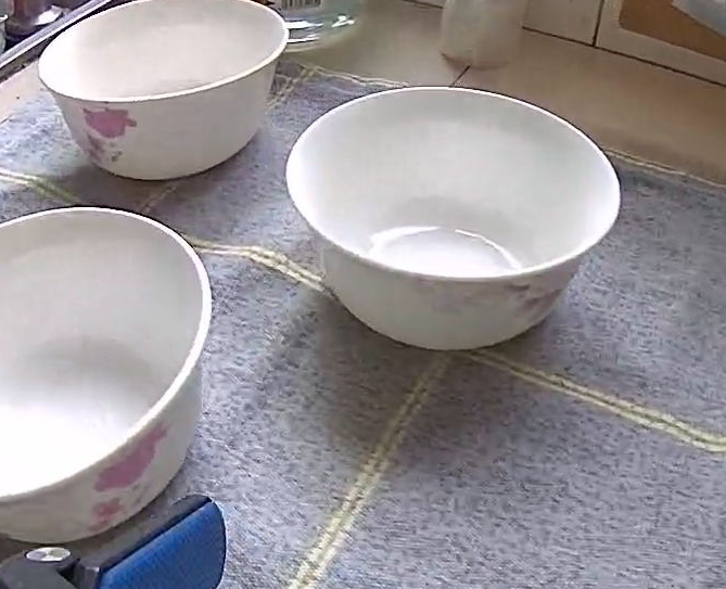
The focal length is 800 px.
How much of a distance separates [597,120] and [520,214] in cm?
13.2

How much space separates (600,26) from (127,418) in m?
0.368

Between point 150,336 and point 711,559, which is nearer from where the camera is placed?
point 711,559

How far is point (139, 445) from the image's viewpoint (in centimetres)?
19.4

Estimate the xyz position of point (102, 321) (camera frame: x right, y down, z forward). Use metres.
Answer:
(-0.089, 0.009, 0.265)

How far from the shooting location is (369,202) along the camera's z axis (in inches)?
12.16

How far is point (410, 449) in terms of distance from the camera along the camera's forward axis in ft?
0.834

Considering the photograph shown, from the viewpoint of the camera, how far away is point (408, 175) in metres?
0.316

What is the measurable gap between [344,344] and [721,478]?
0.138 m

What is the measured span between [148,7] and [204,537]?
327 millimetres

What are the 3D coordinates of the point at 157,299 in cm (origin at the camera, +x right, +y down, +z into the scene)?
(-6.5, 0.1, 24.8)

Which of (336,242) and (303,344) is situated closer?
(336,242)

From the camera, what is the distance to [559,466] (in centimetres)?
24.9

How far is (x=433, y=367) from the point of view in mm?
281

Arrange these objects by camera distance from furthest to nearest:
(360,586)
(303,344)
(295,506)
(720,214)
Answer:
(720,214) → (303,344) → (295,506) → (360,586)

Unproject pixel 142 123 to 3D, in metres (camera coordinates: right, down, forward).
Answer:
(-0.090, -0.068, 0.313)

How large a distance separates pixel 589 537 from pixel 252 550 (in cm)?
10.1

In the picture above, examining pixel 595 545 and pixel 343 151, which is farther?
pixel 343 151

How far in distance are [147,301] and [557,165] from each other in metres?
0.157

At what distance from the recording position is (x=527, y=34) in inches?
19.10

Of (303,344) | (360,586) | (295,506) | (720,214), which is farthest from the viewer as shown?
(720,214)

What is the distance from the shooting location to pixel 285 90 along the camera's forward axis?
418mm

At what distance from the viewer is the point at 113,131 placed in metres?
0.318
